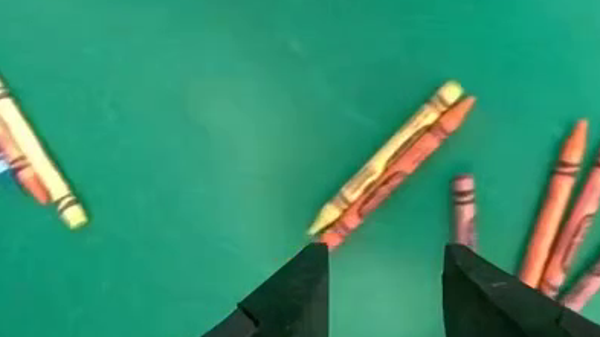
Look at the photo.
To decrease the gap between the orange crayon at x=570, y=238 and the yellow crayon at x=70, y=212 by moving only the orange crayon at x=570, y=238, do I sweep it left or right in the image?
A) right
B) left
B
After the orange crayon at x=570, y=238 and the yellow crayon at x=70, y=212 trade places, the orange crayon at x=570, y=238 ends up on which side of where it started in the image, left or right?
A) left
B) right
A
